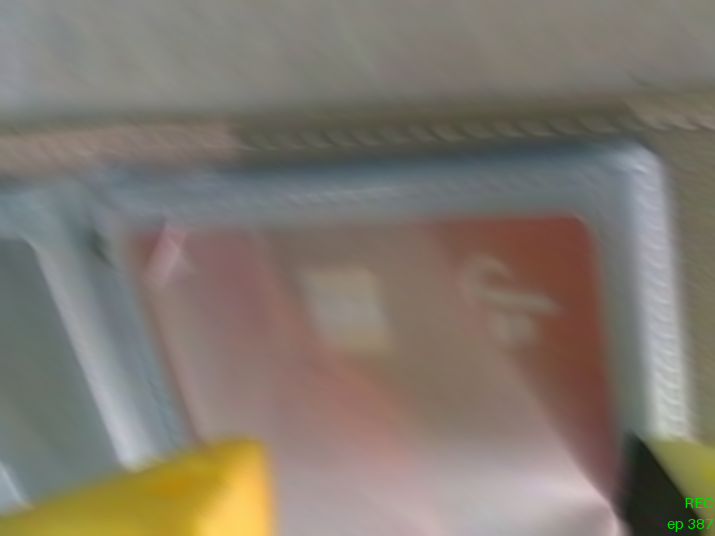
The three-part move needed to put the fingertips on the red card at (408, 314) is 0.5 centimeters to the left, 1.8 centimeters up and 0.6 centimeters forward.
